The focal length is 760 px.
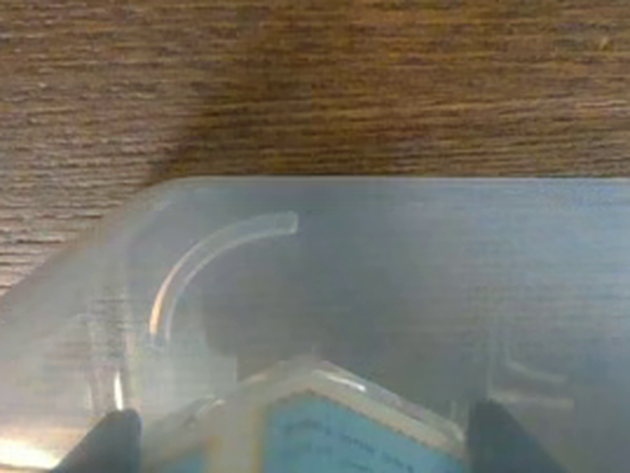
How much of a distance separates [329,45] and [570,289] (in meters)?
0.048

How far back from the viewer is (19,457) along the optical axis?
0.138m

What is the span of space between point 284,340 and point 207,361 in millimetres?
14

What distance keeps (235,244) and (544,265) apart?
0.045m

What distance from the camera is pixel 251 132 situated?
0.351ft

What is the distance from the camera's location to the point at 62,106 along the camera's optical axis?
4.34 inches

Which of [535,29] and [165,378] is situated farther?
[165,378]

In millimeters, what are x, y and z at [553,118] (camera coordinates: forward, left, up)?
(100, -32, 16)

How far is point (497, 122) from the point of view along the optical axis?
0.332 feet

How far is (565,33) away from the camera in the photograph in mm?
96

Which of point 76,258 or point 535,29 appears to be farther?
point 76,258

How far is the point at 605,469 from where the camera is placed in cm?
11.8

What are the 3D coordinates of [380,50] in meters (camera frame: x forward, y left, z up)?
(0.100, -0.009, 0.025)

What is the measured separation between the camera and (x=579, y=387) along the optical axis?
113mm

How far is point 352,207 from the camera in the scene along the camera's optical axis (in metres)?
0.108

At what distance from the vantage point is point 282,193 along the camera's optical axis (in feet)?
0.356

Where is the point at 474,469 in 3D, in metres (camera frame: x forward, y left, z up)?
(0.085, -0.017, -0.025)

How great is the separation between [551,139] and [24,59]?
7.5cm

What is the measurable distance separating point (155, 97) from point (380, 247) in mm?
39
